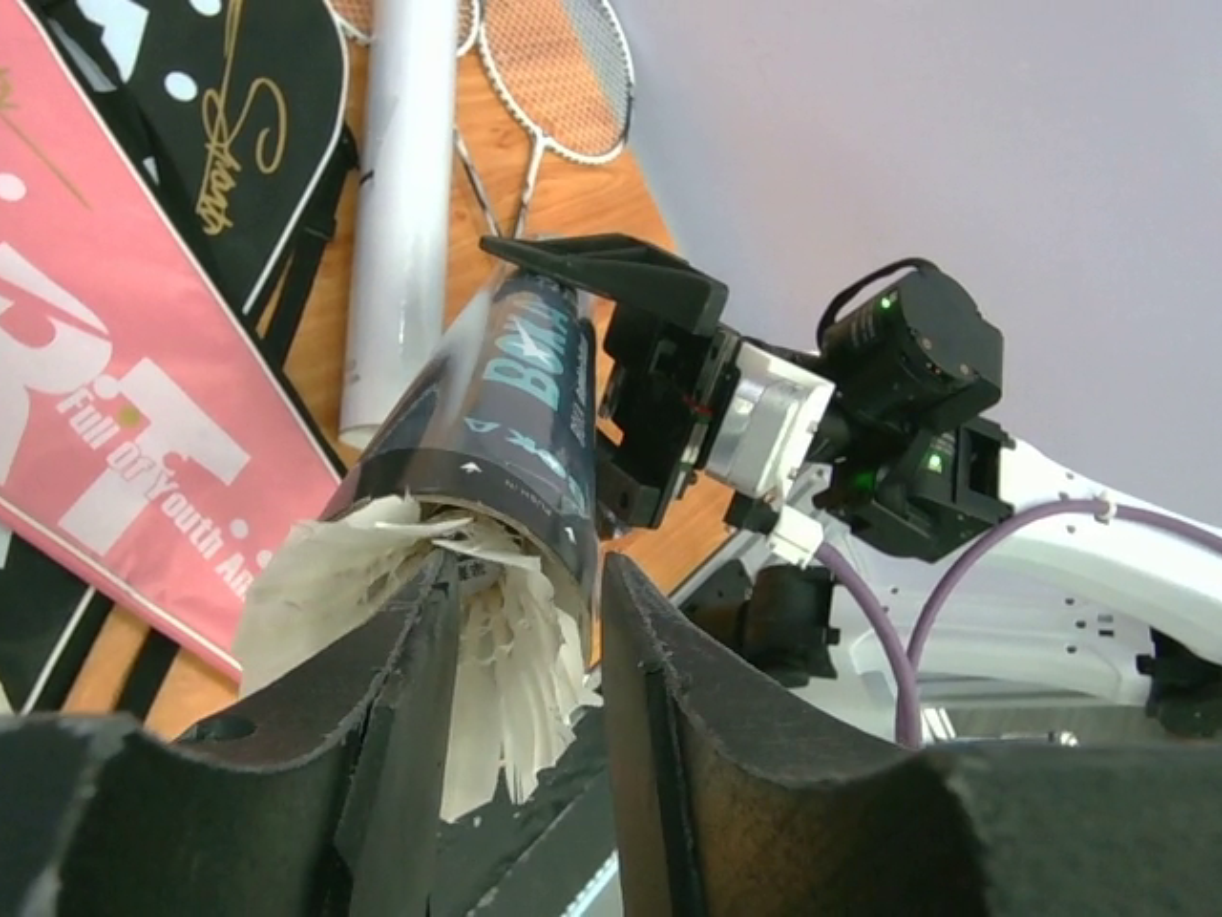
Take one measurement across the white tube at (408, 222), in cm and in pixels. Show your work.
Physical size ≈ 6.1 cm
Endpoints: (358, 219), (447, 226)
Size in the image = √((447 - 358)² + (226 - 219)²) = 89 px
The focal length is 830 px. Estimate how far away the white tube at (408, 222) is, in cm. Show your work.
Distance from the camera = focal length · physical size / size in the image = 830 · 6.1 / 89 = 56.9 cm
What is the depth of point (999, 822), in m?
0.032
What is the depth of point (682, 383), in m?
0.393
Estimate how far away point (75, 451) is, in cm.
42.6
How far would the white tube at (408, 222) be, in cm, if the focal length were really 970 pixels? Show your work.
Distance from the camera = focal length · physical size / size in the image = 970 · 6.1 / 89 = 66.5 cm
